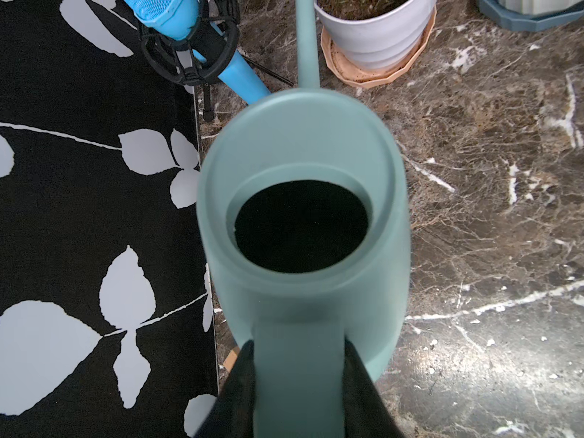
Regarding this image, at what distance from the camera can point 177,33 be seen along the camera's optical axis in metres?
0.201

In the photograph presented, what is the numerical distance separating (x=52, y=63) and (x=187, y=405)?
1.597 ft

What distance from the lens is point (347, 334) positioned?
78mm

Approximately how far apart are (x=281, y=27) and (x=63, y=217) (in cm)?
37.9

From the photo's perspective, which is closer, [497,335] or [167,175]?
[497,335]

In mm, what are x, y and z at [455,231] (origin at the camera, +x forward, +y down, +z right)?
(270, 14, 185)

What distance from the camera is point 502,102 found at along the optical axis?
0.253 metres

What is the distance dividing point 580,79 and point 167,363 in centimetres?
60.2

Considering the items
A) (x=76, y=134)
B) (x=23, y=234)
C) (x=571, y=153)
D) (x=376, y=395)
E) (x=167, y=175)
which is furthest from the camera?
(x=167, y=175)

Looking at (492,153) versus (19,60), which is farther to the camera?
(19,60)

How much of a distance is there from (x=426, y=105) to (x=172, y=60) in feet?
0.902

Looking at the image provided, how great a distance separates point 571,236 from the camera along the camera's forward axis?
0.751ft

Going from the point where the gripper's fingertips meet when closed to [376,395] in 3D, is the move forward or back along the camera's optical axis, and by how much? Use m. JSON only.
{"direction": "back", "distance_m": 0.030}

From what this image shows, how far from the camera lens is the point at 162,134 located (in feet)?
1.410

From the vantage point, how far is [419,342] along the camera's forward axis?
11.23 inches

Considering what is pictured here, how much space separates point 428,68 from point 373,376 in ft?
1.059

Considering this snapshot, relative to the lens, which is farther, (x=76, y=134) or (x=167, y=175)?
(x=167, y=175)

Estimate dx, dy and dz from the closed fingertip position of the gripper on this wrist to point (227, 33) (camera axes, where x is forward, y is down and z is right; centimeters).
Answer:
(11.3, -19.7, -5.9)

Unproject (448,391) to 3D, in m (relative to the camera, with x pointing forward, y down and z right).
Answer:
(0.272, 0.181, 0.176)

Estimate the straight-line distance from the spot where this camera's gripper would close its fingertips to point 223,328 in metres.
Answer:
0.350

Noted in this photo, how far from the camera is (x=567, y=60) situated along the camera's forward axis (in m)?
0.231

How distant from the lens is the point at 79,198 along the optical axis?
31.6cm

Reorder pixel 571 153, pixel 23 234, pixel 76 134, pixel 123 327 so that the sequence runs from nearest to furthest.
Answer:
pixel 571 153 → pixel 23 234 → pixel 76 134 → pixel 123 327

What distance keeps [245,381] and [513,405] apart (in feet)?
1.074

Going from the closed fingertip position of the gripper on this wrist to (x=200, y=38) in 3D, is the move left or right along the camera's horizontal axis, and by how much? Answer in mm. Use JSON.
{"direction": "left", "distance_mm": 81}

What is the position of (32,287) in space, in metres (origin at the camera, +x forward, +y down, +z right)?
(0.273, 0.068, -0.275)

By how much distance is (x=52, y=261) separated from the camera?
11.35 inches
